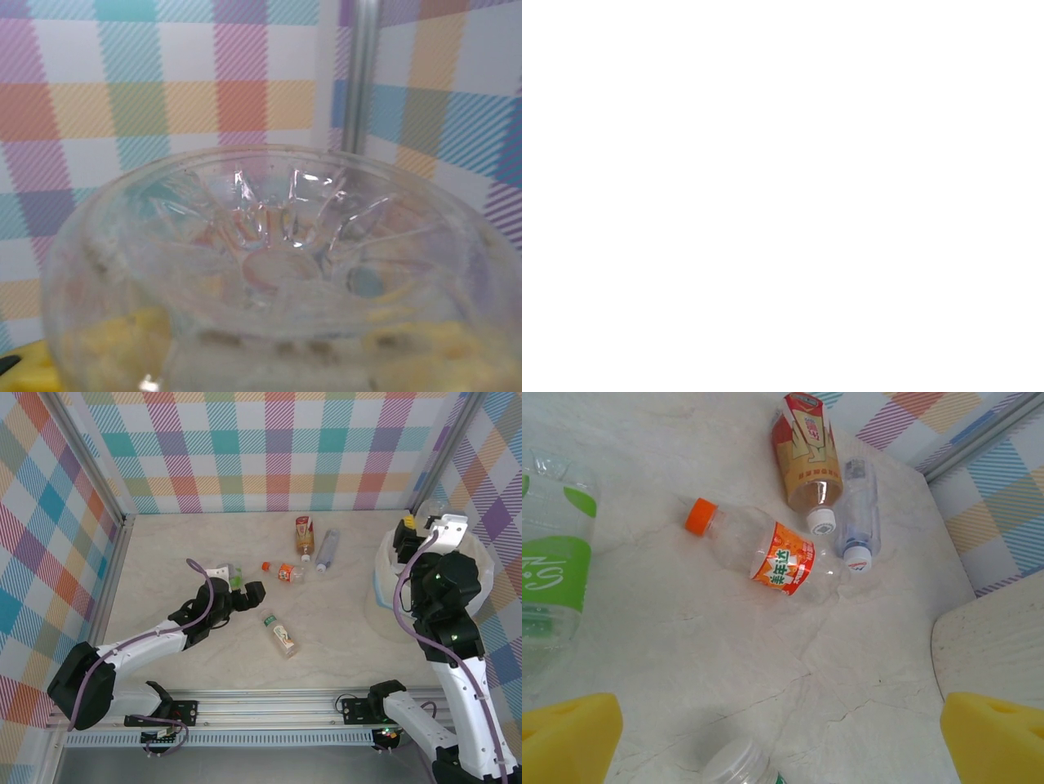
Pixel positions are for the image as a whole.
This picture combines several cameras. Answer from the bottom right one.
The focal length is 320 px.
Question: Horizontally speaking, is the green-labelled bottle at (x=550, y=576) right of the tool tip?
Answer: no

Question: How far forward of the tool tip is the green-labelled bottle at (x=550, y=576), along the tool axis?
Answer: The green-labelled bottle at (x=550, y=576) is 7.6 cm ahead.

